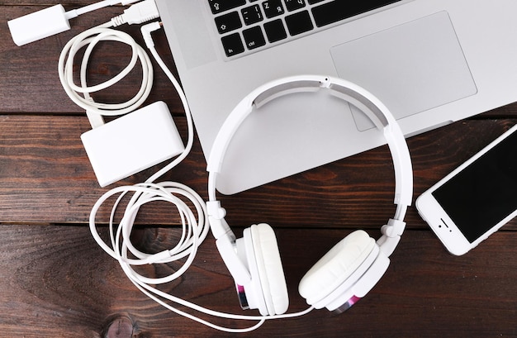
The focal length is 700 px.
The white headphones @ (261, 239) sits 58 centimetres from the camera.
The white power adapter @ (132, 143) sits 63 centimetres from the camera.
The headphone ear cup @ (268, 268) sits 57 centimetres from the camera.
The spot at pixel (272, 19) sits 61 centimetres from the camera.
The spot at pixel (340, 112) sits 62 centimetres from the camera.
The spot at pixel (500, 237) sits 65 centimetres from the camera.
